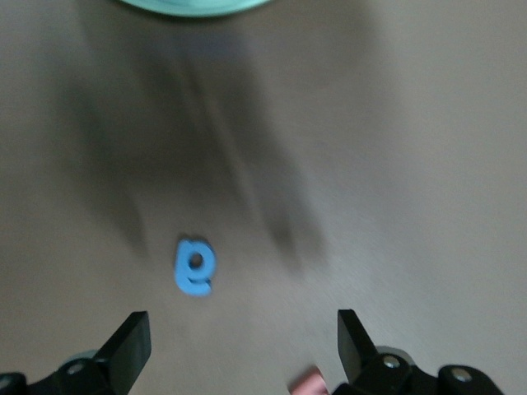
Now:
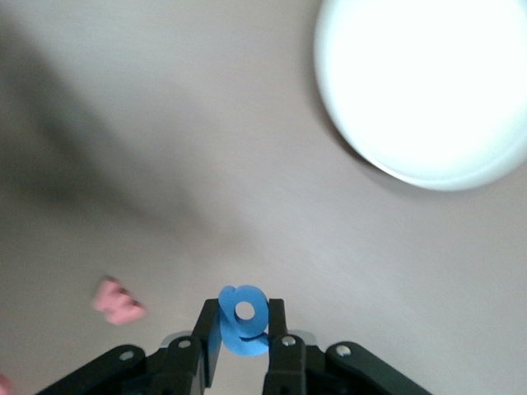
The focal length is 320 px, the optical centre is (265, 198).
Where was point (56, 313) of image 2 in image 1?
[240, 383]
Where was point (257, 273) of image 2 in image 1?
out of view
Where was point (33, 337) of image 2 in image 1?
out of view
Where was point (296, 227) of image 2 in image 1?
out of view
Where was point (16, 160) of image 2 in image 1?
[275, 202]
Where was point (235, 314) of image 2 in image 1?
moved
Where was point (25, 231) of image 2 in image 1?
[249, 282]
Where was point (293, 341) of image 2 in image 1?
on the gripper
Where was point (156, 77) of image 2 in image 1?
[460, 170]
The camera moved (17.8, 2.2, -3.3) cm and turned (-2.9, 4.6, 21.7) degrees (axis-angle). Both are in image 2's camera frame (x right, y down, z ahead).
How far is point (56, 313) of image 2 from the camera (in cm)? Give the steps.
Same point in image 1: (240, 383)
Lens distortion: small
Corrected for the turn = (240, 383) rotated by (2.9, -4.6, -21.7) degrees = (281, 363)
Parallax in x = 281 - 56 = 225 px
Pixels from centre = 281 - 265 = 16 px
Depth = (focal length * move right - pixels from centre * move ahead) / parallax = (320 * 17.8 - 16 * (-3.3)) / 225 = (5696 - (-52.8)) / 225 = 5748.8 / 225 = 25.6 cm
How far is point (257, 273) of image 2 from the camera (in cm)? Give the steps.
Same point in image 1: out of view, so can't triangulate
Depth by eye ~ 26.7 cm
